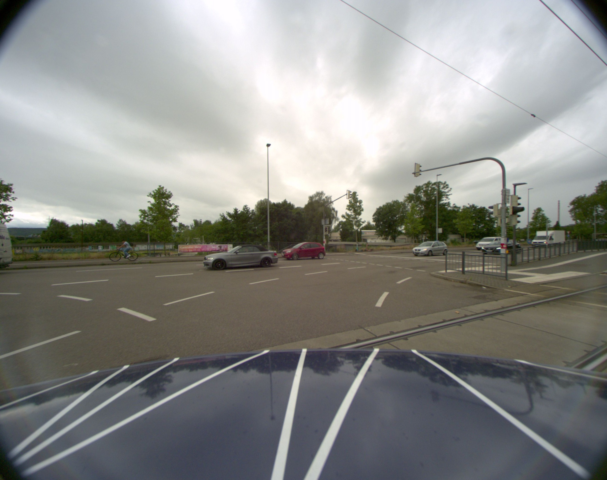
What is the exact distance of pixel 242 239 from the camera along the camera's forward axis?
155 ft

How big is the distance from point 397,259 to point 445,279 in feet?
34.7

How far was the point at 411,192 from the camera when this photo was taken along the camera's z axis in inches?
2404

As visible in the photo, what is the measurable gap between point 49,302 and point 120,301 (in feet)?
6.31

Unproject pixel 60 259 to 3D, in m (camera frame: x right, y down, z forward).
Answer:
(-19.47, 1.33, 16.96)

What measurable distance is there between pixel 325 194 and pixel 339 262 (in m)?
44.1

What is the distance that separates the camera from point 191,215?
22.4m

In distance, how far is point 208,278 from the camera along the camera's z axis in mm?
9620

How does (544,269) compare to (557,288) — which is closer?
(557,288)

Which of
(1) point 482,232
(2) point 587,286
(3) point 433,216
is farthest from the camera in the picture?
(1) point 482,232

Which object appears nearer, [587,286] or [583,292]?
[583,292]

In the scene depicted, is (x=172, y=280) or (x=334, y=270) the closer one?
(x=172, y=280)

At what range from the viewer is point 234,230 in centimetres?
4756

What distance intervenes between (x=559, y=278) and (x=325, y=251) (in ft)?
43.9

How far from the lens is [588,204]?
6215 cm

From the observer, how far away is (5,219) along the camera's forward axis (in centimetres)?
1701

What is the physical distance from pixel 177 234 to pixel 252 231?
83.0 ft

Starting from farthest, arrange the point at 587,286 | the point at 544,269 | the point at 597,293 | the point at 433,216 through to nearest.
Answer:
the point at 433,216
the point at 544,269
the point at 587,286
the point at 597,293

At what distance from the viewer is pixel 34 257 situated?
16.1 meters

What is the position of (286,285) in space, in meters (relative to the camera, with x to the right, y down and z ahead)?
(-0.69, 1.62, 8.07)

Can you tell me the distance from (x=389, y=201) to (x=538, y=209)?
32541 millimetres

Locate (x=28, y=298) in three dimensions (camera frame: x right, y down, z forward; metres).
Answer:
(-8.23, 1.68, 6.35)

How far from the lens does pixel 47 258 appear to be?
16583 mm
